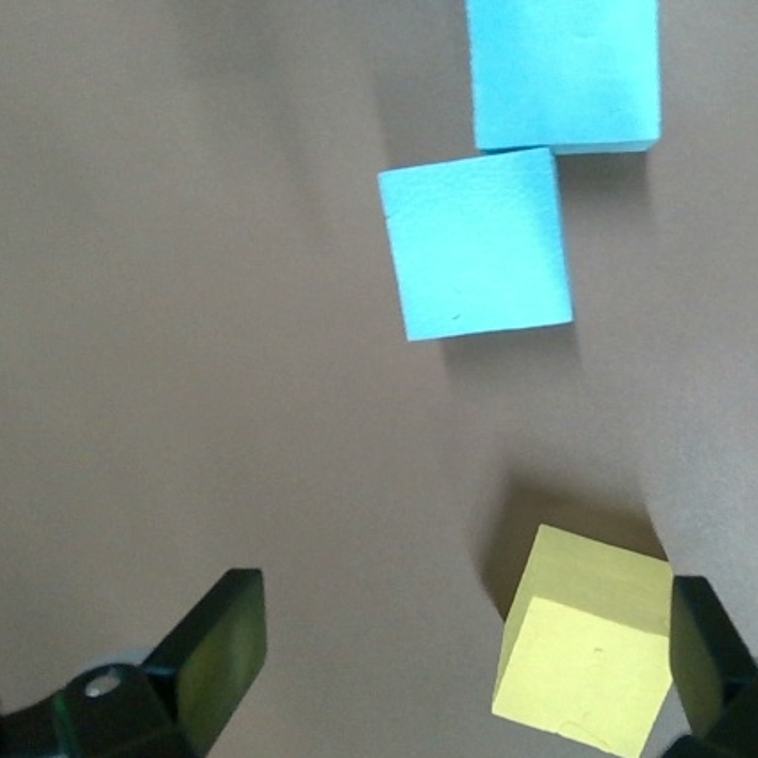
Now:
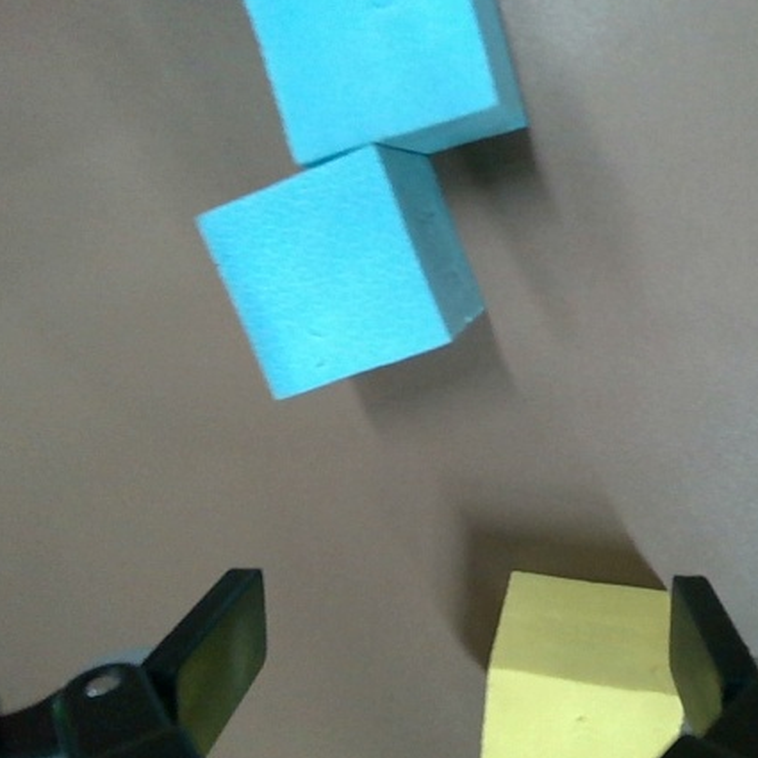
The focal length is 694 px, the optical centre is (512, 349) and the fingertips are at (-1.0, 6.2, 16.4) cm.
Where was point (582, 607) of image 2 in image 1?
[602, 563]
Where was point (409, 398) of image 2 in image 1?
[486, 358]
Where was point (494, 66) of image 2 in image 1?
[661, 107]
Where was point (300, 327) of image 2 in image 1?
[446, 283]
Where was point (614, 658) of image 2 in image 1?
[630, 605]
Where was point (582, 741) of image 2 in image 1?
[595, 669]
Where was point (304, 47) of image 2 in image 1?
[510, 54]
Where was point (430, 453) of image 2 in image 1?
[493, 410]
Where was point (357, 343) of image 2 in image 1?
[492, 306]
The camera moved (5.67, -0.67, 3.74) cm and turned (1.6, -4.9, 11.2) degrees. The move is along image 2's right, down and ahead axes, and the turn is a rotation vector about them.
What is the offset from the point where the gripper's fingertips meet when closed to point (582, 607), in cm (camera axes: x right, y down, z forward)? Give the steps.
Same point in image 1: (602, 563)
Lens distortion: small
Without the rotation = (602, 563) rotated by (-1.6, 4.9, -11.2) degrees = (707, 560)
Parallax in x = 707 - 582 = 125 px
Pixels from centre = 707 - 512 = 195 px
Depth = (focal length · move right - pixels from centre · move ahead) / parallax = (694 · 5.67 - 195 · 3.74) / 125 = (3934.98 - 729.3) / 125 = 3205.68 / 125 = 25.6 cm
Right of the camera = (x - centre x) · depth / focal length = (582 - 512) · 25.6 / 694 = 2.6 cm
Down from the camera = (y - centre y) · depth / focal length = (607 - 349) · 25.6 / 694 = 9.5 cm
From the fingertips = (right, down, depth) - fingertips = (2.6, 9.5, 25.6) - (-1.0, 6.2, 16.4) = (3.6, 3.3, 9.2) cm
Would closing now pinch that exact spot? no
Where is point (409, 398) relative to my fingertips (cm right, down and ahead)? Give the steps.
Same point in image 1: (486, 358)
Lens distortion: small
Without the rotation = (486, 358) rotated by (-1.6, 4.9, -11.2) degrees = (549, 376)
Parallax in x = 549 - 409 = 140 px
Pixels from centre = 549 - 512 = 37 px
Depth = (focal length · move right - pixels from centre · move ahead) / parallax = (694 · 5.67 - 37 · 3.74) / 140 = (3934.98 - 138.38) / 140 = 3796.6 / 140 = 27.1 cm
Right of the camera = (x - centre x) · depth / focal length = (409 - 512) · 27.1 / 694 = -4.0 cm
Down from the camera = (y - centre y) · depth / focal length = (398 - 349) · 27.1 / 694 = 1.9 cm
From the fingertips = (right, down, depth) - fingertips = (-4.0, 1.9, 27.1) - (-1.0, 6.2, 16.4) = (-3.0, -4.3, 10.7) cm
Would closing now pinch that exact spot? no
